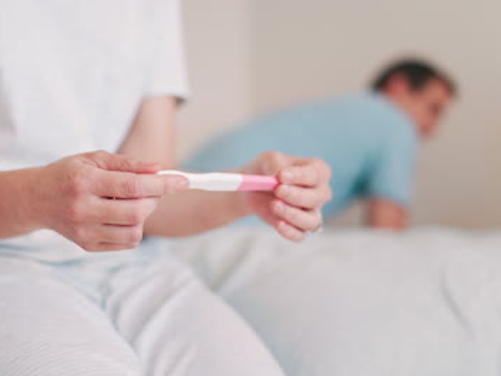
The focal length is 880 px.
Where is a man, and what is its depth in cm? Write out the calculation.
Location: (352, 140)
Endpoints: (190, 168), (437, 123)
Span in pixels = sqrt((437 - 190)^2 + (168 - 123)^2) = 251 px
Actual span ≈ 63.9 cm
Distance = focal length * actual span / span in pixels = 880 * 63.9 / 251 = 224.0 cm
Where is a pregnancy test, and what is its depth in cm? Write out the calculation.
Location: (225, 181)
Endpoints: (158, 174), (278, 184)
Span in pixels = sqrt((278 - 158)^2 + (184 - 174)^2) = 120 px
Actual span ≈ 13.7 cm
Distance = focal length * actual span / span in pixels = 880 * 13.7 / 120 = 100.5 cm
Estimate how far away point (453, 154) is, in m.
2.39
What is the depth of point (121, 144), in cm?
126.2
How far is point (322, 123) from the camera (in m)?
2.20
